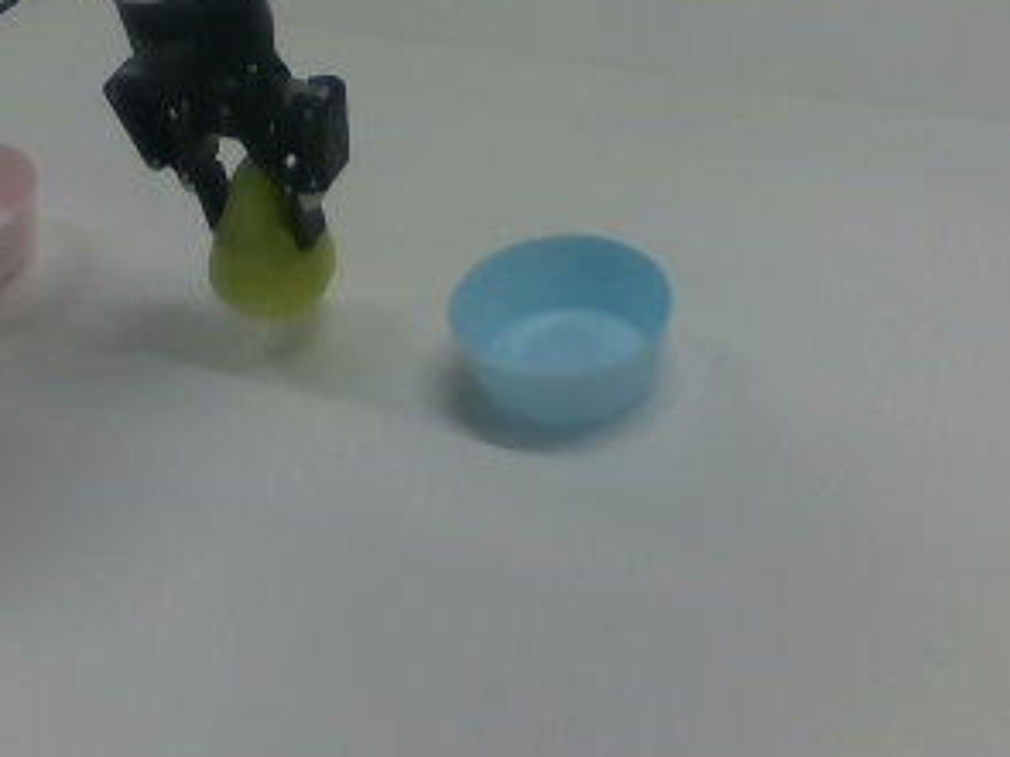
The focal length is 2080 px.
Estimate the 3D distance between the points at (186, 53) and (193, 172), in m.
0.110
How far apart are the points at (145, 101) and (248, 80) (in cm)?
8.1
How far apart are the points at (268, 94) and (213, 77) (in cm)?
3.3
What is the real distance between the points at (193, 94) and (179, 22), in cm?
7.1
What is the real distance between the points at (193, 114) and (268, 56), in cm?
5.8
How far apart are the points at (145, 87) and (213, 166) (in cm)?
6.2
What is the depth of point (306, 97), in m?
1.058
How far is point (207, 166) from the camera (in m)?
1.137
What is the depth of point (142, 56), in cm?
104.9
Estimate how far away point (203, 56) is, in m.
1.036
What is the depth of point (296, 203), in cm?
110.6
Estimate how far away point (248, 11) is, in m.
1.042
